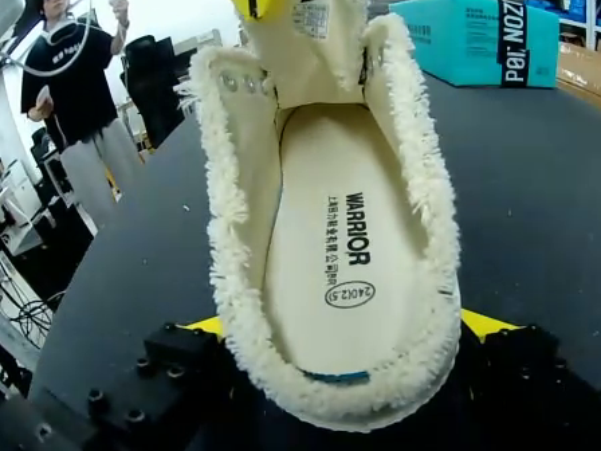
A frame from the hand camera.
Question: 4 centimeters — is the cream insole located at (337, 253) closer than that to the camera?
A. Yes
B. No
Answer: B.

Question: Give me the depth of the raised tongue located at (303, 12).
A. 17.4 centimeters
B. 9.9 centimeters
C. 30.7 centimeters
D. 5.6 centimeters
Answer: B.

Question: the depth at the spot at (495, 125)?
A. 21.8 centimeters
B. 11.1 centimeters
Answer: A.

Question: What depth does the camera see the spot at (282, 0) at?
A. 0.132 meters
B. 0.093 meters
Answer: B.

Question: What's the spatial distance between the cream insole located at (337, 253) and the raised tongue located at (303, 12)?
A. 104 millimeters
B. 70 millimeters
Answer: A.

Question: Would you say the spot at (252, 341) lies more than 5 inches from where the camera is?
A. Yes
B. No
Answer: B.

